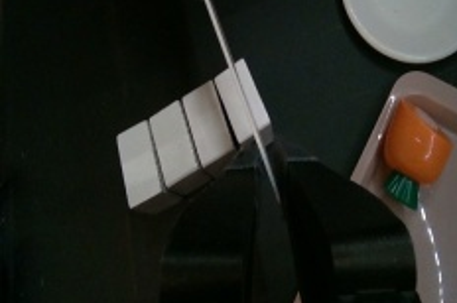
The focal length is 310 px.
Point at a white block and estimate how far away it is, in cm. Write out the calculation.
Location: (182, 174)
Opposite edges: (160, 156), (193, 143)
Apparent size = √((193 - 160)² + (156 - 143)²) = 35 px
True size ≈ 2.2 cm
Depth = focal length × true size / apparent size = 310 × 2.2 / 35 = 19.5 cm
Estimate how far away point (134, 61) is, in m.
0.249
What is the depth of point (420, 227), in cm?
18.7
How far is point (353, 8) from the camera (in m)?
0.223
